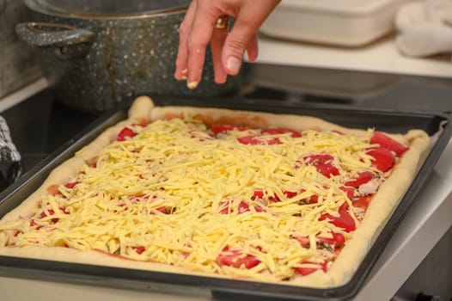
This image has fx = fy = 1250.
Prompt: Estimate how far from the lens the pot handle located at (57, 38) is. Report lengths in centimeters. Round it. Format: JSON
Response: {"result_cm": 135}

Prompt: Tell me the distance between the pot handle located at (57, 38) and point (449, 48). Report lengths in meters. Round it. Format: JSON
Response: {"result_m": 0.54}

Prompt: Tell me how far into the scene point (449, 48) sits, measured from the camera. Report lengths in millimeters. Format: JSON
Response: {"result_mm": 1615}

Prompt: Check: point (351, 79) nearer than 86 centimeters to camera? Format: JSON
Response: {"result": false}

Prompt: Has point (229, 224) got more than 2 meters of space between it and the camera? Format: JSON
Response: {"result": false}

